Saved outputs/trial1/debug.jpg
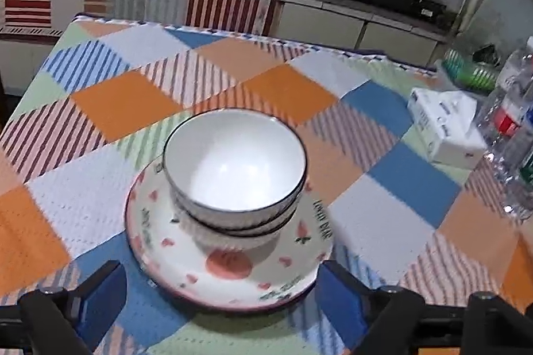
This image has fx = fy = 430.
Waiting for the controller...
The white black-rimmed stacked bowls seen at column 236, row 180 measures 114 millimeters across.
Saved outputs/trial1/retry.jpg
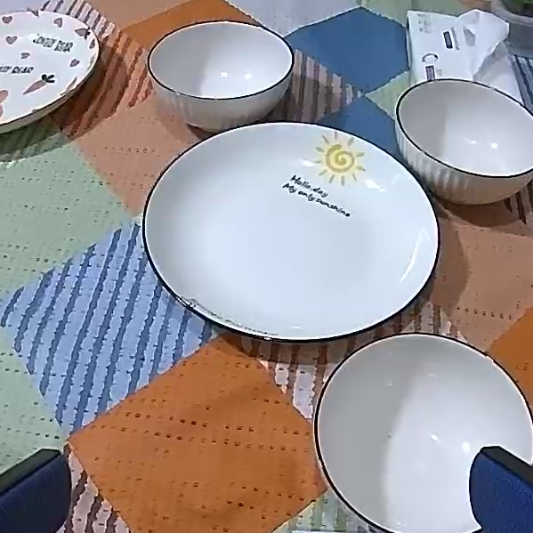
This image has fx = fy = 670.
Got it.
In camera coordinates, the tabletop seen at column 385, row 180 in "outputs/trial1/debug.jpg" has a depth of 556 millimeters.
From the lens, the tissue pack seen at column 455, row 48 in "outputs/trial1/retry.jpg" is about 540 millimeters away.
